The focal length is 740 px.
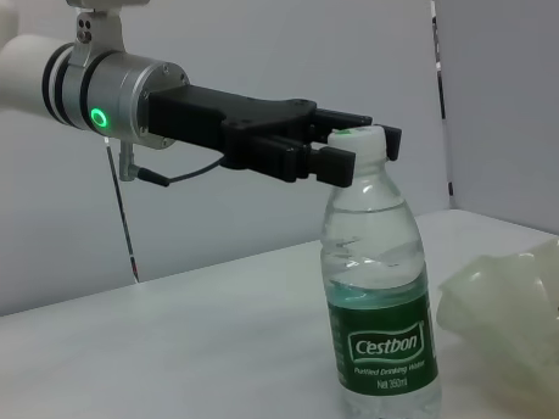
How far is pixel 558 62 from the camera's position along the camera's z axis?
714mm

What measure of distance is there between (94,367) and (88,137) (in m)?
0.305

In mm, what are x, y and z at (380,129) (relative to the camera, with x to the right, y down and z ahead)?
(55, -43, 406)

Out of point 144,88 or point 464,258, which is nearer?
point 144,88

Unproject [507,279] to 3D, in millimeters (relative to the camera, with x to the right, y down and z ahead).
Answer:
(164, 51, 540)

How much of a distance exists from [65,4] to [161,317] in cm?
35.6

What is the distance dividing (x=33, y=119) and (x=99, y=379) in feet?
1.130

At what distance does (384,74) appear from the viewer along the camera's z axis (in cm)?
89.9

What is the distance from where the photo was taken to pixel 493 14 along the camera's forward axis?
791 mm

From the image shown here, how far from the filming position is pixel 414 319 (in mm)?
413

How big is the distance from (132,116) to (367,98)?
0.502 metres

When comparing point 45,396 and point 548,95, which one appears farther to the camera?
point 548,95

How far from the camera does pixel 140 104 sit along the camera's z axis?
0.443 metres

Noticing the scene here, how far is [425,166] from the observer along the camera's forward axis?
0.934 meters

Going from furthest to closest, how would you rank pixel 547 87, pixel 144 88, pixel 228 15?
pixel 228 15, pixel 547 87, pixel 144 88

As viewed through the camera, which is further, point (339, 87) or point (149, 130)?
point (339, 87)

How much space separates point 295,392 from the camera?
1.708 feet

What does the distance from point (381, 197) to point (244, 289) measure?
0.386 meters

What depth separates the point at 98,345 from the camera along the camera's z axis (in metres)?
0.680

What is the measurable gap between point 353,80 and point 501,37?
177 millimetres

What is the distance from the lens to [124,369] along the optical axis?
610 mm

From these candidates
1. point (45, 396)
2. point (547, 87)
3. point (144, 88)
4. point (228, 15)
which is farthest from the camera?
point (228, 15)

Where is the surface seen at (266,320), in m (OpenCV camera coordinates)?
(-0.012, 0.102, 0.672)
